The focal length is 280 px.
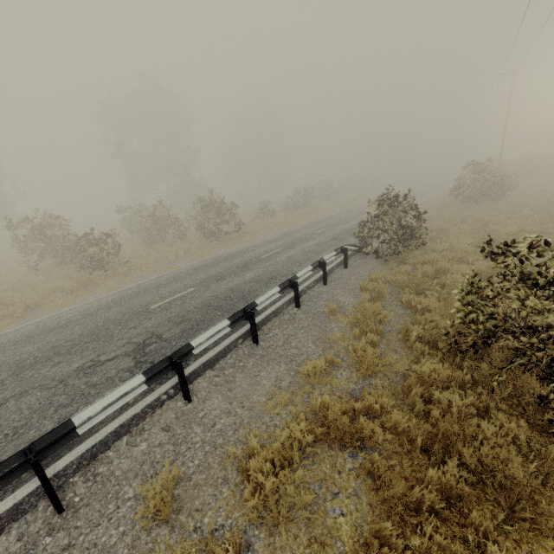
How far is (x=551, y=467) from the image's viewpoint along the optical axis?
10.5 ft

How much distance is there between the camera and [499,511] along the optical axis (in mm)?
2922

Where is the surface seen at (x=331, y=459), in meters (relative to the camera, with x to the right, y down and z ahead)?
(0.72, 2.43, 3.70)

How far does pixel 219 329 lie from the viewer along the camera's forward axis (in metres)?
5.79

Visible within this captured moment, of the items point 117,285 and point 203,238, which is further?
point 203,238

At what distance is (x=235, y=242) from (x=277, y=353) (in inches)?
553

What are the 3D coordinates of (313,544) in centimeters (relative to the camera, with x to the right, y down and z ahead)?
(38, 277, 288)

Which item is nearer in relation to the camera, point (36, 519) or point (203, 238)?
point (36, 519)

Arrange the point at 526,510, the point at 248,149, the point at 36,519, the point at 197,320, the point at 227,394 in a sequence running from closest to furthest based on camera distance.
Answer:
the point at 526,510 < the point at 36,519 < the point at 227,394 < the point at 197,320 < the point at 248,149

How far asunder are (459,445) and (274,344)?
3889mm

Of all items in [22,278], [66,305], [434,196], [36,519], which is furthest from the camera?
[434,196]

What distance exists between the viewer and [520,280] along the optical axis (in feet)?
12.3

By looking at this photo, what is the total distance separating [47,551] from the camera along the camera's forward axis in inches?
120

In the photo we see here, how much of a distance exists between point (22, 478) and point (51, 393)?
184 centimetres

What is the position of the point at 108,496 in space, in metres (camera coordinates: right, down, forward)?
(-2.16, 2.82, 3.56)

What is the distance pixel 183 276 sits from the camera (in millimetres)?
11906

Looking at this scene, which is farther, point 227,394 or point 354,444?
point 227,394

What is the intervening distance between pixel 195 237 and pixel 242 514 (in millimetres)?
20454

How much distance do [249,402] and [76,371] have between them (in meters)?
3.92

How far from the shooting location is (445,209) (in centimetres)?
1945

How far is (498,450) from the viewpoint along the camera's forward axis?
322 centimetres

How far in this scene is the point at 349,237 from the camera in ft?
51.2

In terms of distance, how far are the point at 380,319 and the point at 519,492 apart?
4.16m
